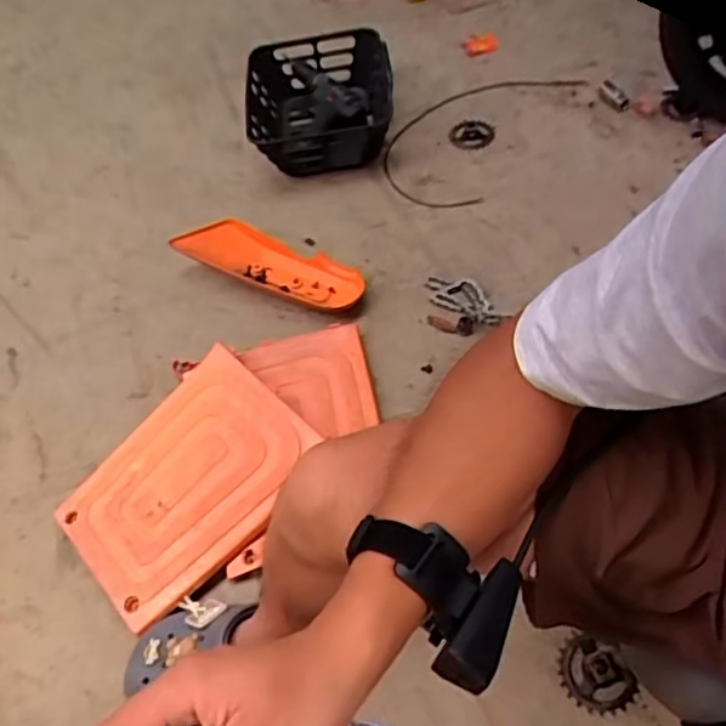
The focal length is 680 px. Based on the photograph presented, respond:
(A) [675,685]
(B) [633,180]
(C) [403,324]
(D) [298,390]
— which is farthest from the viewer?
(B) [633,180]

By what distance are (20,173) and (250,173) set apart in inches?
17.79

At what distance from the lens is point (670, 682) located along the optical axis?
0.59 meters

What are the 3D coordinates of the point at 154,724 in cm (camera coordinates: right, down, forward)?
(-9.0, 15.7, 29.7)

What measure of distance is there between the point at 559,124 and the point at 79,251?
3.121 ft

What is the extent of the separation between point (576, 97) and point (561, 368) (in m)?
1.16

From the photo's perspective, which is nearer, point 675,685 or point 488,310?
point 675,685

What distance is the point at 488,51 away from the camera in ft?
4.95

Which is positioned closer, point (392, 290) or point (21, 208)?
point (392, 290)

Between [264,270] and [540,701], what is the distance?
764 millimetres

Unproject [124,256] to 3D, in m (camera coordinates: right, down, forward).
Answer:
(-0.442, -0.197, 1.269)

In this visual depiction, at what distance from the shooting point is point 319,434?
0.93 m

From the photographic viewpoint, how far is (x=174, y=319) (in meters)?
1.15

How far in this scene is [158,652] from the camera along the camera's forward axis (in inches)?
30.59

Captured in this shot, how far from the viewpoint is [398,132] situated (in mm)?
1368

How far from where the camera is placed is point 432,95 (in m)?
1.47

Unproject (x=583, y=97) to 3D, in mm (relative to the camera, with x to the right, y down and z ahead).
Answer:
(442, -532, 1374)

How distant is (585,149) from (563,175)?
0.08 m

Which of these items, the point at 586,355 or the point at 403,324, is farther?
the point at 403,324

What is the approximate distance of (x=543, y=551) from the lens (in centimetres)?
44.6

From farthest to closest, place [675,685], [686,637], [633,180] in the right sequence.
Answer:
1. [633,180]
2. [675,685]
3. [686,637]

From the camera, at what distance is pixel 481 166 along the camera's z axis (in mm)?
1283

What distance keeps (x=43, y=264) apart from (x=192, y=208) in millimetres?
294
